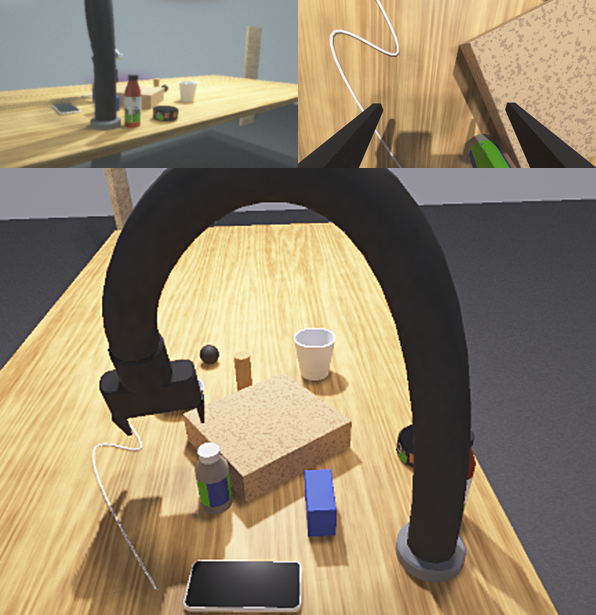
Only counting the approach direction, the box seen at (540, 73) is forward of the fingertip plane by 3cm.
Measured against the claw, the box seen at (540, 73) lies right.
